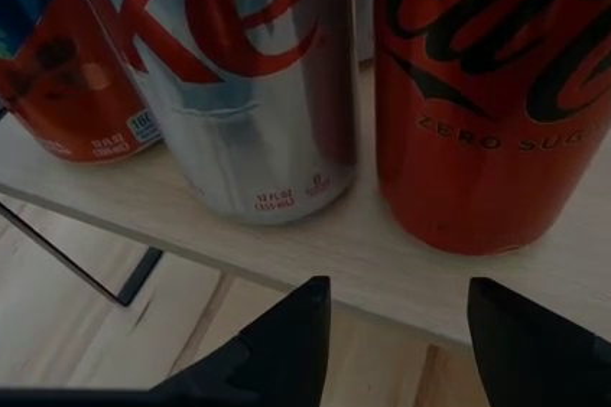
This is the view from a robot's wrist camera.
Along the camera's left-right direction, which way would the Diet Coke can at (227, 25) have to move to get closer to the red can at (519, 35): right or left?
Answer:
right
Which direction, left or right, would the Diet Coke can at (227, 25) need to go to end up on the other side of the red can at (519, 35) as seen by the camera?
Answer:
right
